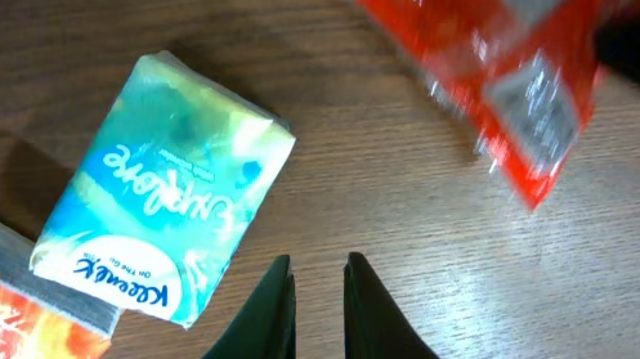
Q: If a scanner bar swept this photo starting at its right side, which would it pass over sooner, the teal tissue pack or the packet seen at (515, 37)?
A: the packet
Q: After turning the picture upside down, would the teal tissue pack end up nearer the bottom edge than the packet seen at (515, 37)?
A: no
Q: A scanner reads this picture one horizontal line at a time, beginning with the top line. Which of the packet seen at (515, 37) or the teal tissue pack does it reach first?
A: the packet
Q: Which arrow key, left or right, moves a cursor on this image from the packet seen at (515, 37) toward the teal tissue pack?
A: left
